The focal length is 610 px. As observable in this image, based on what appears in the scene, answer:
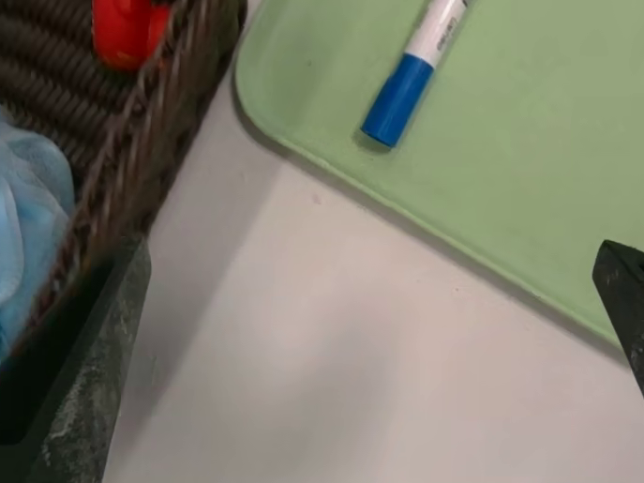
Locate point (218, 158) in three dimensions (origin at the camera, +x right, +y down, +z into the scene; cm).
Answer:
(-5.1, -4.1, 30.4)

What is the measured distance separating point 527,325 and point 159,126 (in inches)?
6.81

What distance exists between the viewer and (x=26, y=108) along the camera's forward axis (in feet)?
1.045

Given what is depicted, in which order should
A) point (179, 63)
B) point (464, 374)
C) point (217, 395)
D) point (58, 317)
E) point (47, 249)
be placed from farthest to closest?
point (217, 395) → point (464, 374) → point (47, 249) → point (179, 63) → point (58, 317)

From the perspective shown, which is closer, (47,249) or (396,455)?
(47,249)

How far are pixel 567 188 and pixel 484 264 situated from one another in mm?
48

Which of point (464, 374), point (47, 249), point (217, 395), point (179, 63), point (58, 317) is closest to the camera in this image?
point (58, 317)

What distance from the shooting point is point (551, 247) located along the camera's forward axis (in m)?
0.259

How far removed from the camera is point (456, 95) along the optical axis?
0.270m

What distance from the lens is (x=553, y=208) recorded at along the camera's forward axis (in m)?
0.259

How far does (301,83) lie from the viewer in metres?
0.289

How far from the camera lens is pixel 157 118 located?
0.673ft

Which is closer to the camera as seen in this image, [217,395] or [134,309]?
[134,309]

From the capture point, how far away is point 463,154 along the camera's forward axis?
269 mm

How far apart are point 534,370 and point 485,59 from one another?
13.8cm

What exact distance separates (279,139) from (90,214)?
0.103m

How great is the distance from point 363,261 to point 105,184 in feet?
0.403

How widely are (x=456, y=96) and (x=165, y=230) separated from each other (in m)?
0.157

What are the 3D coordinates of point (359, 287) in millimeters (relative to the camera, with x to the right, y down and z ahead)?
(18, 22, 284)

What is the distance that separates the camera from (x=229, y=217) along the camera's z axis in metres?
0.302

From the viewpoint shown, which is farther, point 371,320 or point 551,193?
point 371,320

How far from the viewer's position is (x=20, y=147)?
0.856ft

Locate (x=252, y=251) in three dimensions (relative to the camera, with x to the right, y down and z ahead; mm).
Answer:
(-34, 6, 299)
